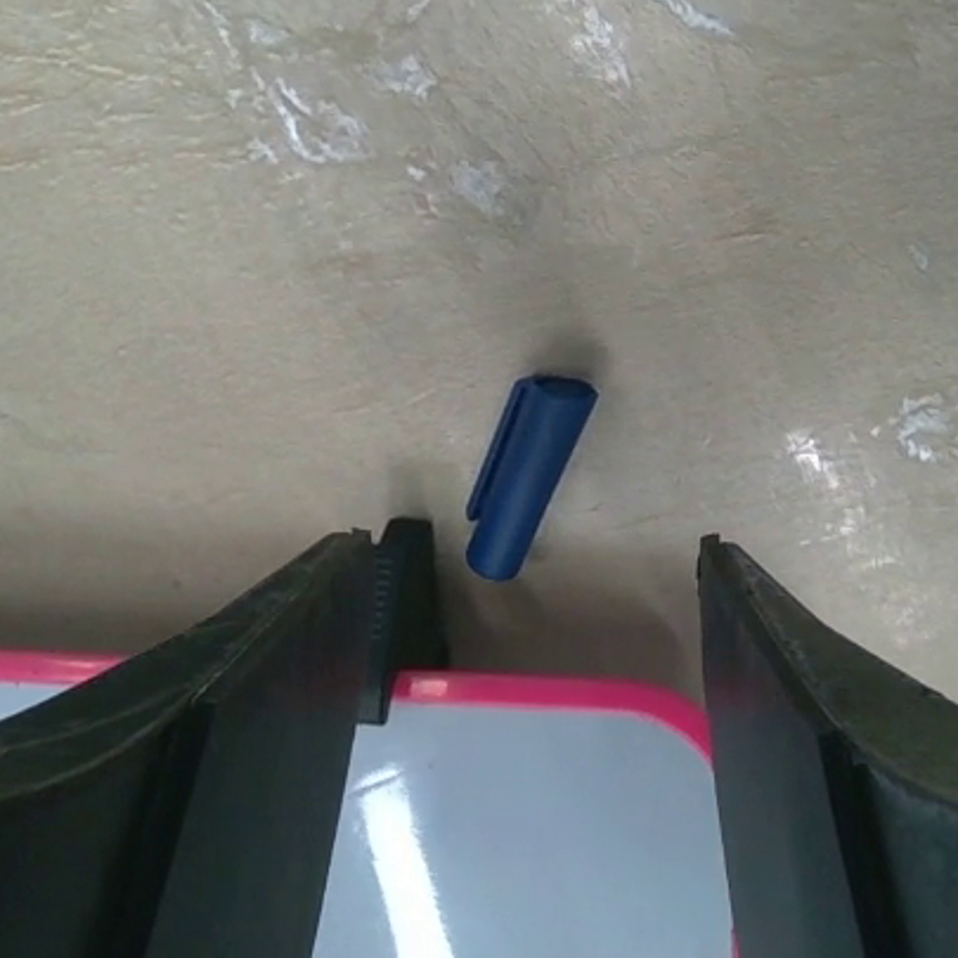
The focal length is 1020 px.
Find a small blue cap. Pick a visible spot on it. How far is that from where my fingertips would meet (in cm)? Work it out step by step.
Where the fingertips would meet: at (531, 566), depth ≈ 14.8 cm
Small blue cap: at (552, 400), depth ≈ 17.6 cm
Forward = object depth - fingertip depth = 17.6 - 14.8 = 2.8 cm
Right of the fingertips ≈ 0.2 cm
Down from the fingertips ≈ -2.4 cm
Distance = sqrt(forward^2 + right^2 + down^2) = sqrt(2.8^2 + 0.2^2 + (-2.4)^2) = 3.7 cm
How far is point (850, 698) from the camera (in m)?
0.092
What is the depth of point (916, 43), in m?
0.156
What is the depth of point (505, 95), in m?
0.168
